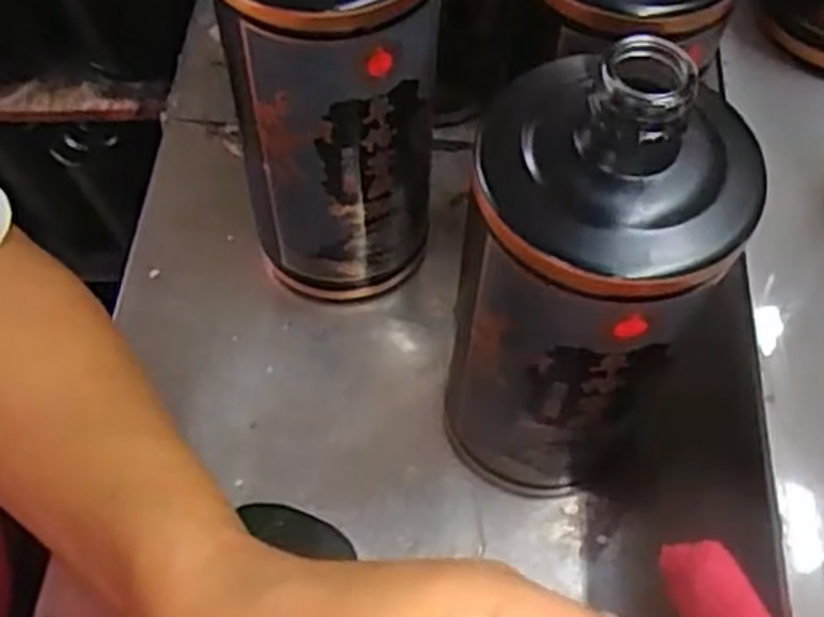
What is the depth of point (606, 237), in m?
0.270
